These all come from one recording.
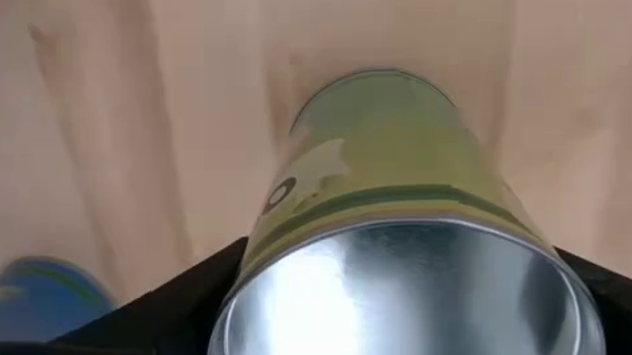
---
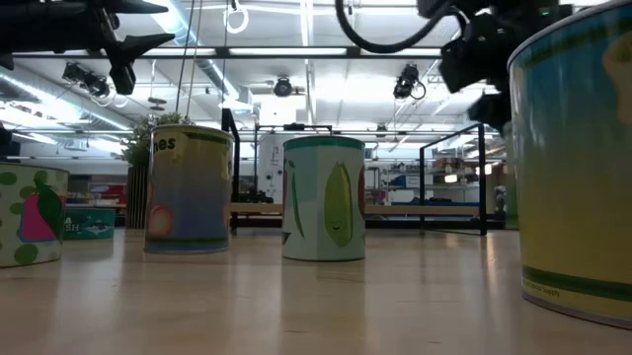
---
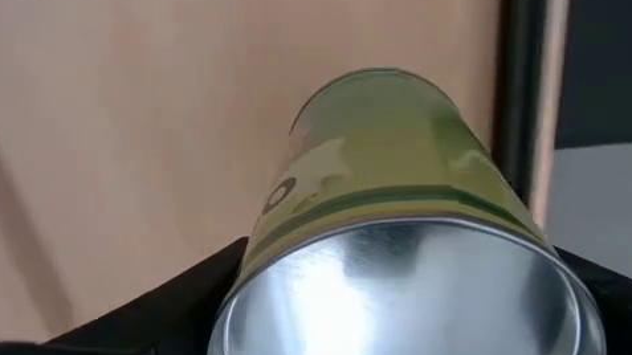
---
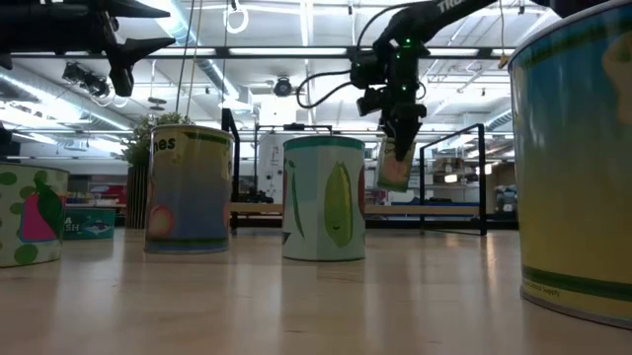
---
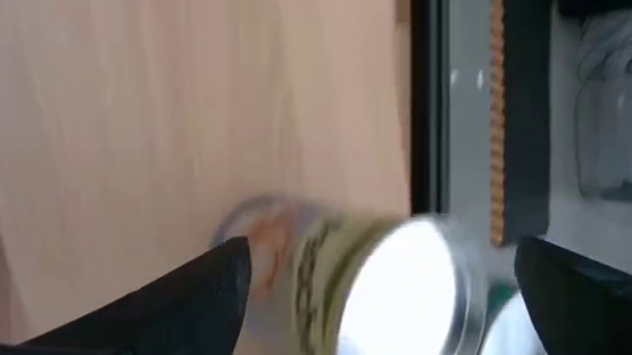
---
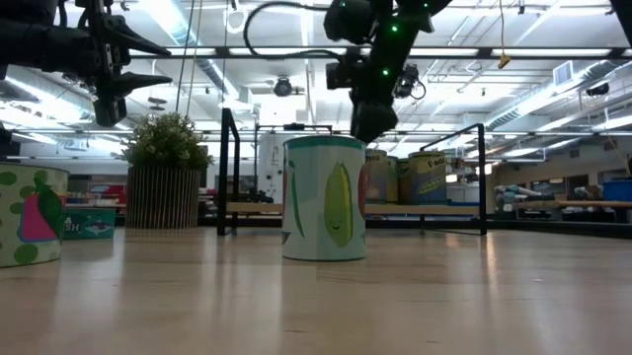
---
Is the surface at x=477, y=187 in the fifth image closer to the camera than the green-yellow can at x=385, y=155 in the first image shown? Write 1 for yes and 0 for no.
0
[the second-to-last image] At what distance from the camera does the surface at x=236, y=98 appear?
20.6cm
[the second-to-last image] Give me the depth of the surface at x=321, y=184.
23.6cm
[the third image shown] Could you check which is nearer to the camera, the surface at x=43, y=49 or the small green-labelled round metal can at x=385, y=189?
the small green-labelled round metal can at x=385, y=189
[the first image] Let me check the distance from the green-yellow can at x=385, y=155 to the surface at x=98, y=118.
15.4cm
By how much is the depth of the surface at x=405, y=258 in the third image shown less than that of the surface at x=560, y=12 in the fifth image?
198.0cm
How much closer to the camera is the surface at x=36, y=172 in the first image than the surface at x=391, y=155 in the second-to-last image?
6.3cm
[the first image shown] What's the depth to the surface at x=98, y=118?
18.9cm
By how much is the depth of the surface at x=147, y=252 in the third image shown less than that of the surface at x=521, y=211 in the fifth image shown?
172.7cm
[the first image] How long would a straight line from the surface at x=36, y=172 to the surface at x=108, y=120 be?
4.7cm
